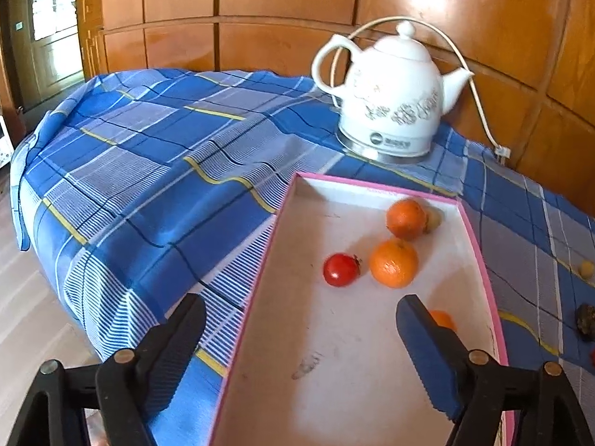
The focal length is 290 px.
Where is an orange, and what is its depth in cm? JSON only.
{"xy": [395, 263], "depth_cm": 21.4}
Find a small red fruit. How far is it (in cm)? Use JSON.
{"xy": [340, 267], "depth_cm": 21.7}
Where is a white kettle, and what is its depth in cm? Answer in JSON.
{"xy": [395, 95], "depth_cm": 32.7}
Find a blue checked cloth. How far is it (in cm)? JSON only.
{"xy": [147, 190], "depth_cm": 27.9}
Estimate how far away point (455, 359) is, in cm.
6.9
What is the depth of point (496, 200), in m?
0.342
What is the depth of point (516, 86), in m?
0.371
